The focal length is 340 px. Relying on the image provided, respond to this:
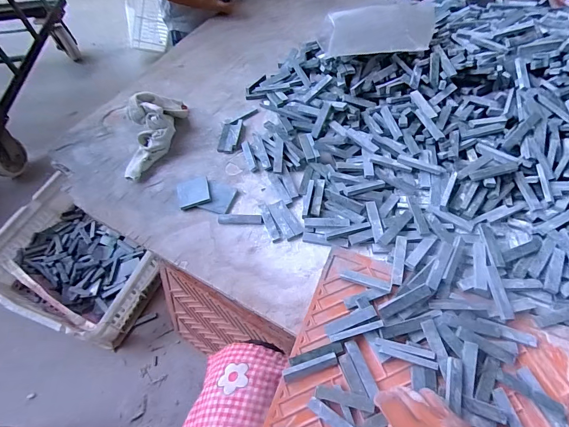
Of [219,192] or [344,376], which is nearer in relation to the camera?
[344,376]

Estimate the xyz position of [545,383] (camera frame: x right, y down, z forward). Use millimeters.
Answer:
(280, 183, 362)

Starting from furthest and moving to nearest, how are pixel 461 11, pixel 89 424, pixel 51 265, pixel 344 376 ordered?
1. pixel 51 265
2. pixel 89 424
3. pixel 461 11
4. pixel 344 376

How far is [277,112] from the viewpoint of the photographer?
595 mm

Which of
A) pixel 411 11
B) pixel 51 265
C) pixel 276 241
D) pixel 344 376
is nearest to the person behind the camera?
pixel 344 376

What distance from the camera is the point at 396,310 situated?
0.40 meters

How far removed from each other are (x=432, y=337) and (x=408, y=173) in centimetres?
23.9

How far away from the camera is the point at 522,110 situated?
518 mm

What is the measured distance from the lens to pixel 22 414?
67.4 cm

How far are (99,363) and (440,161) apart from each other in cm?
83.3

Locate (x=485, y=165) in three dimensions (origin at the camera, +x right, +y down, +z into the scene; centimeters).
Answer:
(28.3, -6.8, 47.6)

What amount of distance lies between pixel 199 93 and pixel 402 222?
43.8cm

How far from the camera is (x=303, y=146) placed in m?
0.55

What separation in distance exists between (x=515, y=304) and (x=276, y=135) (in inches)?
16.00

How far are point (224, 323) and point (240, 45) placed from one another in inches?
22.63

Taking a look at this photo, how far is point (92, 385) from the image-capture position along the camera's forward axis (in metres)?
0.76

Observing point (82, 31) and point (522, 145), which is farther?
point (82, 31)

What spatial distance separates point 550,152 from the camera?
1.582 ft

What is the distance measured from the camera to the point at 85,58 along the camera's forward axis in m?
1.26

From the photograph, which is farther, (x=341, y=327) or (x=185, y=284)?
(x=185, y=284)

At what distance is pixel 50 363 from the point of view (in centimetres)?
74.4

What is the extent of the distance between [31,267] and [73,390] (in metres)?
0.29

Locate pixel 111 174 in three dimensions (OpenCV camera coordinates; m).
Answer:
(-0.266, -0.059, 0.517)
